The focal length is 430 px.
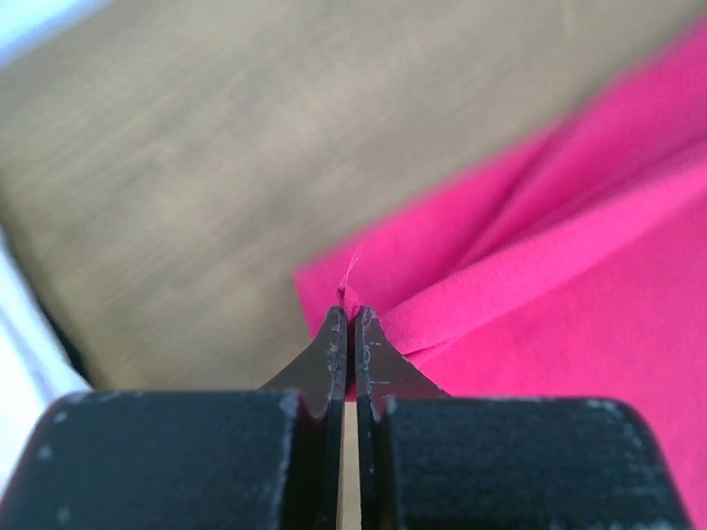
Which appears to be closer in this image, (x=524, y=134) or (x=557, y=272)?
(x=557, y=272)

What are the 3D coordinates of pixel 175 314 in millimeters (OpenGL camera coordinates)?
(-101, -30, -238)

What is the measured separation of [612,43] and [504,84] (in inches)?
2.59

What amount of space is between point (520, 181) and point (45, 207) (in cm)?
27.7

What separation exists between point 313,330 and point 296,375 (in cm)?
14.5

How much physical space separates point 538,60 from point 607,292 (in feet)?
0.448

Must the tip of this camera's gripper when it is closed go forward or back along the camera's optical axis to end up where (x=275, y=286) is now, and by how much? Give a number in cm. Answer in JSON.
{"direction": "forward", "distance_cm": 8.7}

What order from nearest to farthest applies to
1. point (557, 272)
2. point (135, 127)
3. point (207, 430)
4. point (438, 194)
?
point (207, 430)
point (557, 272)
point (438, 194)
point (135, 127)

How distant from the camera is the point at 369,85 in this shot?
0.832ft

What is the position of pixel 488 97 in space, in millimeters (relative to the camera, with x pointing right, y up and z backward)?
(76, 93, -245)

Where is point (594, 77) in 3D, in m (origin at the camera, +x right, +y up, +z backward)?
(0.135, 0.103, -0.241)

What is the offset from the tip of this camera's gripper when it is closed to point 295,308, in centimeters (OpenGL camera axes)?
(-3.1, -0.8, -8.4)

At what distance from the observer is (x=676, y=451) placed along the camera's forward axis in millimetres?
205

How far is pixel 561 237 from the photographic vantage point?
21.4 cm

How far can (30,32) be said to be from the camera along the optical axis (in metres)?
0.286

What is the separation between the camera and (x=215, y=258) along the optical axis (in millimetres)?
242

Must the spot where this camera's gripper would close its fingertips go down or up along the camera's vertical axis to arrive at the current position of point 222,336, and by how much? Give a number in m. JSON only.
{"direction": "down", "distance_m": 0.024}

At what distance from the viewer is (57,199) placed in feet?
0.845

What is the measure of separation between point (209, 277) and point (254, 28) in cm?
15.8

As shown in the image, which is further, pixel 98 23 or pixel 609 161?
pixel 98 23

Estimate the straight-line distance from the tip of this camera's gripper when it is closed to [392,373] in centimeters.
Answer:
6.3

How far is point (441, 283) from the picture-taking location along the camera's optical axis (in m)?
0.219

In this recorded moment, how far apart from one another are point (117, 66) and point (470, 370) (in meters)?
0.280

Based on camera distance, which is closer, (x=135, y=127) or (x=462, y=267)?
(x=462, y=267)

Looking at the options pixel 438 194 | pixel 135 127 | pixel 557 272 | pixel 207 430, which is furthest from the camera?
pixel 135 127

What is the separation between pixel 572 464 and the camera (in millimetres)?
30

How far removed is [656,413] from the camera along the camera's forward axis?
0.684 ft
